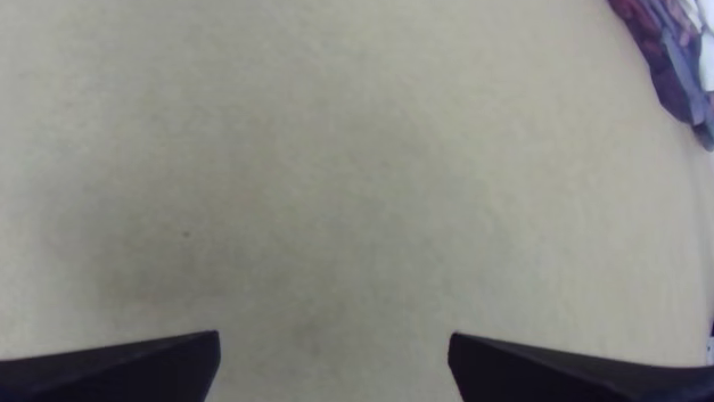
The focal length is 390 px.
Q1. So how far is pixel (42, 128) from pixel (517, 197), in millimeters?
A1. about 250 mm

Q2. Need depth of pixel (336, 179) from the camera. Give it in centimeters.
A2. about 18 cm

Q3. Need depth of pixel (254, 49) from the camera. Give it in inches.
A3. about 7 in

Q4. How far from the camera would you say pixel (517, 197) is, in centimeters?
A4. about 22 cm

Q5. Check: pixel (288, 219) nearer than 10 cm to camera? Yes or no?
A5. no

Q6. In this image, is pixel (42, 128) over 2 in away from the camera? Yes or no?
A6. yes

